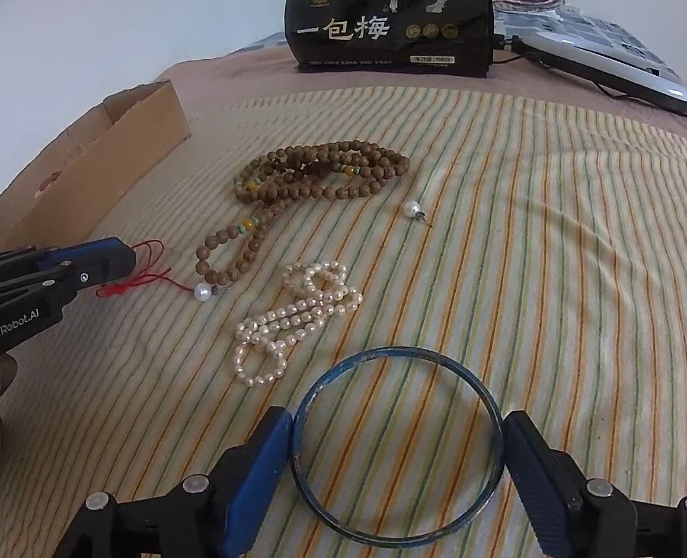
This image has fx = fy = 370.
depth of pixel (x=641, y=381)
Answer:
10.2 centimetres
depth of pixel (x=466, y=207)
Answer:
17.6 centimetres
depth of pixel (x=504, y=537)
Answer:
8.3 centimetres
